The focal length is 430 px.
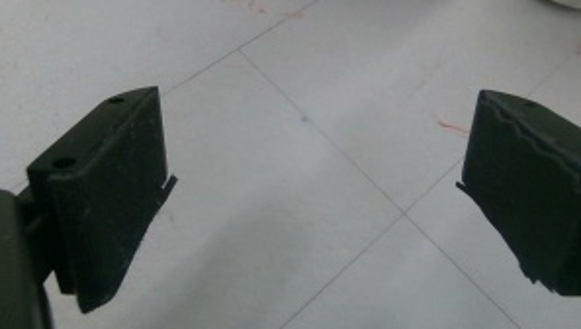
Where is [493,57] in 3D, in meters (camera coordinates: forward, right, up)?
(0.180, 0.086, 0.045)

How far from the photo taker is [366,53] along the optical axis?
17.7cm

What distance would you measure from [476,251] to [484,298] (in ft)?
0.049

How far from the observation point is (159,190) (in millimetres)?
105

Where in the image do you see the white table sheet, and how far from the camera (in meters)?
(304, 116), 0.162 meters

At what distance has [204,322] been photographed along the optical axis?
12.8 cm

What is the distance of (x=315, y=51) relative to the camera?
176mm

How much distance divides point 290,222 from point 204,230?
0.029 metres

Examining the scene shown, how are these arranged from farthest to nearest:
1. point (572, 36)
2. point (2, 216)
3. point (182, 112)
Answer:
point (572, 36) → point (182, 112) → point (2, 216)

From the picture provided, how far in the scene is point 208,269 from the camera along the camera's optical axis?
13.5 centimetres

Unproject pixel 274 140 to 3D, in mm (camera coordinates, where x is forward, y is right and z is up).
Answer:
(157, -6, 9)

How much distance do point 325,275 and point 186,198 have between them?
0.053m

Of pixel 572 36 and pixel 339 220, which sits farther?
pixel 572 36

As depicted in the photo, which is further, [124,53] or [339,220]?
[124,53]

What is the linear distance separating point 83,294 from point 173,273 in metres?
0.057

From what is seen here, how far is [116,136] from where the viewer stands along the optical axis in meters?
0.082

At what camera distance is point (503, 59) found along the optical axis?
7.06 inches

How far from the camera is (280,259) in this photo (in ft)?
0.451
